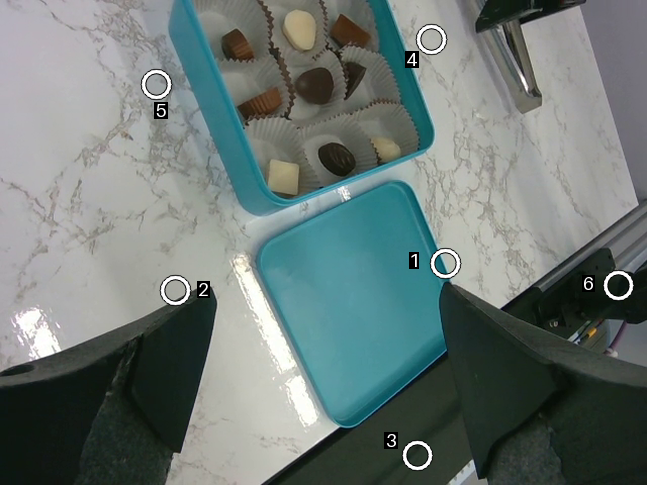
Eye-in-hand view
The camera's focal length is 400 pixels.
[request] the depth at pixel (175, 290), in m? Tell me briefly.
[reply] Maybe 0.304 m.
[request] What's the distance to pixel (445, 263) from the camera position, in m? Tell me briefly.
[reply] Estimated at 0.440 m.
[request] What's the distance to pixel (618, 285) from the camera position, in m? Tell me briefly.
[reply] Roughly 0.485 m.
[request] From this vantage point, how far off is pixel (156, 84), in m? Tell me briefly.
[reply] Around 0.310 m.
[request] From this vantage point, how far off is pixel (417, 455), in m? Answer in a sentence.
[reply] I'd estimate 0.393 m.
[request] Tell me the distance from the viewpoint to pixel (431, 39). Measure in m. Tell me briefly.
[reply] Depth: 0.462 m.
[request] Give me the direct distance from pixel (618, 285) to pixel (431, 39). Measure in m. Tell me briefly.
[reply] Estimated: 0.377 m.
